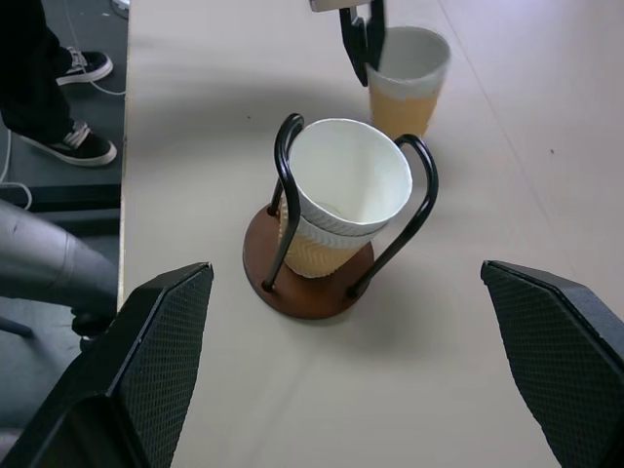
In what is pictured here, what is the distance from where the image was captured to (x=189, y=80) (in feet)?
1.221

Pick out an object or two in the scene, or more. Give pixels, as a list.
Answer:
- black wire cup holder (302,282)
- tan-yellow tapered paper cup (409,79)

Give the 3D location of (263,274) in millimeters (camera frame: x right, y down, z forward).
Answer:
(-33, 29, 288)

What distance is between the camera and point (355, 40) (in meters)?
0.307

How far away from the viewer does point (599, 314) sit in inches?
2.74

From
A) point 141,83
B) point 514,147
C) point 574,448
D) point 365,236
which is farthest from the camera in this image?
point 514,147

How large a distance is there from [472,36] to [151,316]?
58.0 cm

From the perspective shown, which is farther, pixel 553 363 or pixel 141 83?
pixel 141 83

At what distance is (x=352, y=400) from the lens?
0.270m

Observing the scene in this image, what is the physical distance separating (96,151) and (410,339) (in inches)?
47.64

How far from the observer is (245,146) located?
349 mm

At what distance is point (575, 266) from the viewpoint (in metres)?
0.369

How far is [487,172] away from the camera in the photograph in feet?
1.313

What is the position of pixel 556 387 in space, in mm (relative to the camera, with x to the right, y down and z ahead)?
(48, 29, 74)

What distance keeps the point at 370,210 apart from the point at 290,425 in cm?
15.3

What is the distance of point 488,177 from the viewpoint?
15.62 inches

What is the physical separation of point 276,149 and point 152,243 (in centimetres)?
14.6

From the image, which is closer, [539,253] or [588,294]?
[588,294]
